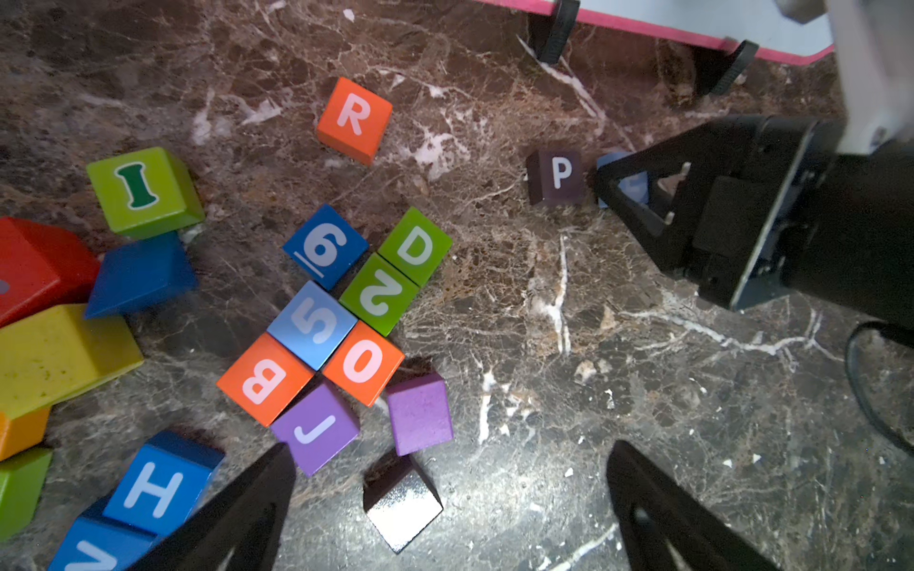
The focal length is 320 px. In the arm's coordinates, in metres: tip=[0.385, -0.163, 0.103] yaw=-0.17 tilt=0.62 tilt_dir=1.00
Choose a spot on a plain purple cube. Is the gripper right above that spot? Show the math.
Plain purple cube: at (417, 399)
Where the gripper would land: (411, 397)
Gap right in the picture ≈ 0.003 m
Gap up in the picture ≈ 0.000 m
Picture right, in the arm's axes = (cos(yaw), sin(yaw)) = (cos(-0.17), sin(-0.17)) = (0.986, -0.169)
Picture up, in the arm's axes = (-sin(yaw), cos(yaw)) = (0.169, 0.986)
Move = gap right * picture right + gap up * picture up = 0.003 * (0.986, -0.169) + 0.000 * (0.169, 0.986) = (0.003, -0.001) m
Goal = tip + move = (0.385, -0.163) + (0.003, -0.001) = (0.388, -0.164) m
Distance to move = sqrt(0.003^2 + (-0.001)^2) = 0.003 m
Lined up (within 0.02 m)? 0.003 < 0.02, so yes
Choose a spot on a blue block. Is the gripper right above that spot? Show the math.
Blue block: at (325, 246)
Where the gripper would land: (411, 397)
Gap right in the picture ≈ -0.044 m
Gap up in the picture ≈ 0.071 m
Picture right, in the arm's axes = (cos(yaw), sin(yaw)) = (cos(-0.17), sin(-0.17)) = (0.986, -0.169)
Picture up, in the arm's axes = (-sin(yaw), cos(yaw)) = (0.169, 0.986)
Move = gap right * picture right + gap up * picture up = -0.044 * (0.986, -0.169) + 0.071 * (0.169, 0.986) = (-0.031, 0.077) m
Goal = tip + move = (0.385, -0.163) + (-0.031, 0.077) = (0.354, -0.086) m
Distance to move = sqrt((-0.031)^2 + 0.077^2) = 0.083 m
Lined up (within 0.02 m)? 0.083 >= 0.02, so no
